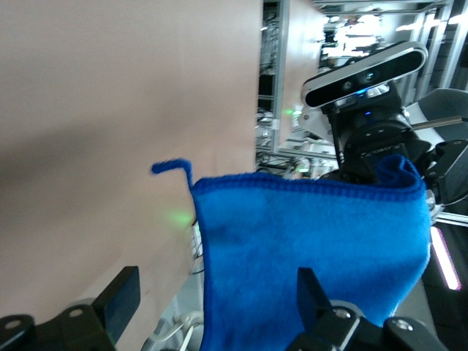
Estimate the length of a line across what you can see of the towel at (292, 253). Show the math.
Real span ≈ 14.7 cm
Opposite edges: (203, 255), (429, 250)
Apparent span = √((429 − 203)² + (255 − 250)²) = 226 px
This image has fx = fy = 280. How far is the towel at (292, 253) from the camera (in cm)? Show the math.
Distance = focal length × real span ÷ apparent span = 280 × 14.7 ÷ 226 = 18.2 cm
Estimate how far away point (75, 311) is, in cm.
10.9
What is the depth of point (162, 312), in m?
0.905
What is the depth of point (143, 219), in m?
0.736
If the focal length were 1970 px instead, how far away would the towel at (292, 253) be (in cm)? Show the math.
Distance = focal length × real span ÷ apparent span = 1970 × 14.7 ÷ 226 = 128.1 cm
